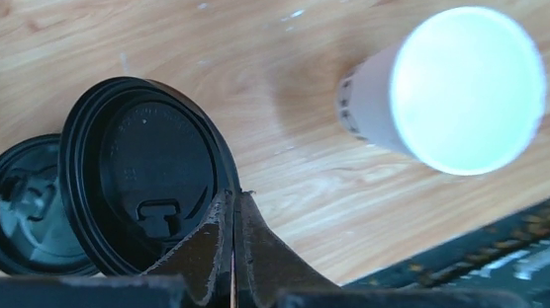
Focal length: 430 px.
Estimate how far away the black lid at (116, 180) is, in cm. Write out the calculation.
True size ≈ 7.4 cm
Edge pixels: (70, 220), (200, 109)
Size in pixels = √((200 - 70)² + (220 - 109)²) = 171 px
Depth = focal length · true size / size in pixels = 430 · 7.4 / 171 = 18.6 cm
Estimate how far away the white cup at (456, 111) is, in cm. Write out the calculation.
True size ≈ 8.4 cm
Edge pixels: (408, 38), (495, 169)
Size in pixels = √((495 - 408)² + (169 - 38)²) = 157 px
Depth = focal length · true size / size in pixels = 430 · 8.4 / 157 = 23.0 cm
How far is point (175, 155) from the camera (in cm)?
18.6
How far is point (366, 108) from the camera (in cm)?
25.6
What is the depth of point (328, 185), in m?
0.330
